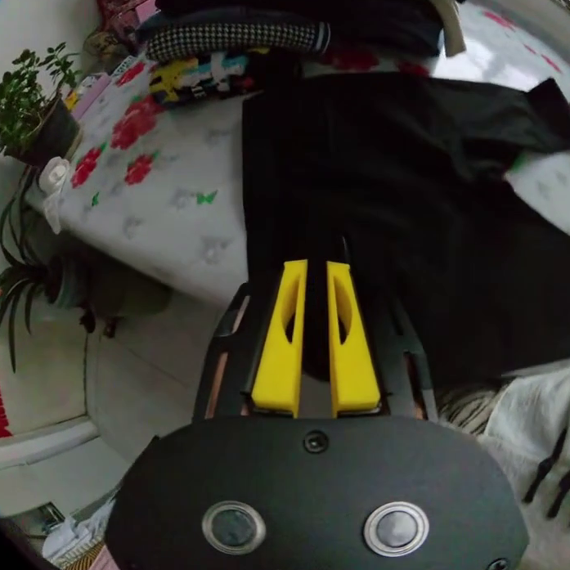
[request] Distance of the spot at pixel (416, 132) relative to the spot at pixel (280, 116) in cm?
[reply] 27.7 cm
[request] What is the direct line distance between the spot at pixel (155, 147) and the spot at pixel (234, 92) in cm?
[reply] 24.9 cm
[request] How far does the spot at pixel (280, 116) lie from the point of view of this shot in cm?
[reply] 39.0 cm
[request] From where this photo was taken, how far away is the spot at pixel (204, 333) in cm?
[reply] 147.3 cm
